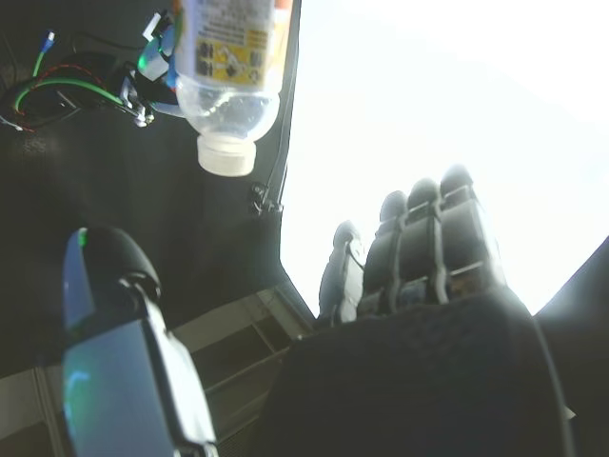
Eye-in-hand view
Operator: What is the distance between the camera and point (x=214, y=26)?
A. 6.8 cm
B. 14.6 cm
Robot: B
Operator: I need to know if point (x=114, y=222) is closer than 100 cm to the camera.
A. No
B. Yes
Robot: B
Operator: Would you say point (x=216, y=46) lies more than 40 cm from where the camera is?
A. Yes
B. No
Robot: B
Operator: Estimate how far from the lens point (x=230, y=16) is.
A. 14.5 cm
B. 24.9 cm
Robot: A
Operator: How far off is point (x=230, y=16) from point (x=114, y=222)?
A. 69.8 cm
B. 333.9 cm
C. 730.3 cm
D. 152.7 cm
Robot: A
